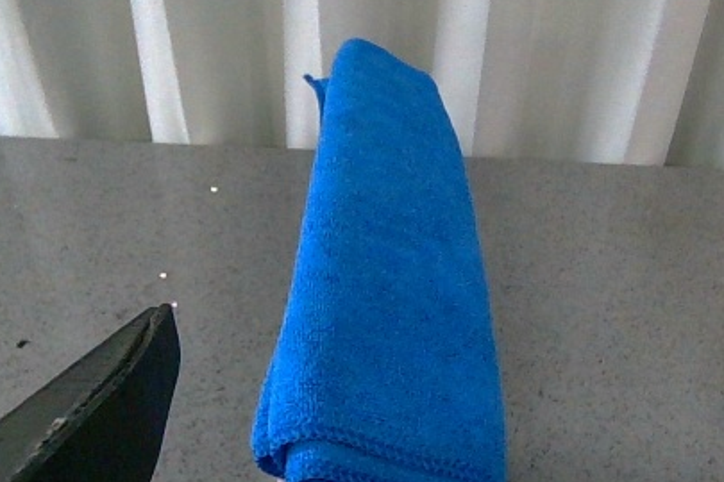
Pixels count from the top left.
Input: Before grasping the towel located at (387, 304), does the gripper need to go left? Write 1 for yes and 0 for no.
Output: 1
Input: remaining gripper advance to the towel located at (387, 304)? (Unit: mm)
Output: approx. 169 millimeters
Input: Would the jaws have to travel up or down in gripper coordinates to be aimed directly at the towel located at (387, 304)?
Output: down
